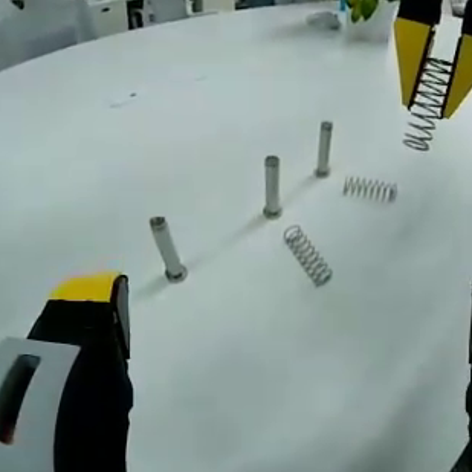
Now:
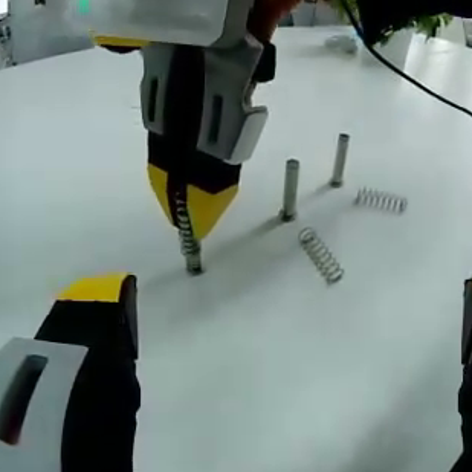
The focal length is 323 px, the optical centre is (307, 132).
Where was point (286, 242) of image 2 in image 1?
[272, 241]
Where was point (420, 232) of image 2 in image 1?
[412, 221]
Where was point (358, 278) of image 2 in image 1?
[348, 276]
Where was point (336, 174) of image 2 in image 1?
[321, 165]
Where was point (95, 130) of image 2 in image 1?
[76, 135]
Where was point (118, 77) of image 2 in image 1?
[98, 75]
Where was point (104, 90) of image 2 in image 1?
[84, 91]
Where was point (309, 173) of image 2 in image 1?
[293, 165]
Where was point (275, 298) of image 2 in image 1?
[264, 303]
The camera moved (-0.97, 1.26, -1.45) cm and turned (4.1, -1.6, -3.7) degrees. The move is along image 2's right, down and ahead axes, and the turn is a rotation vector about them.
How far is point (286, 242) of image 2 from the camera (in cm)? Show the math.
In image 1: (272, 241)
Lens distortion: too large to triangulate
Depth by eye: about 25.9 cm
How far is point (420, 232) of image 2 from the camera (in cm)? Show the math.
In image 1: (412, 221)
Lens distortion: too large to triangulate
Depth by eye: about 28.1 cm
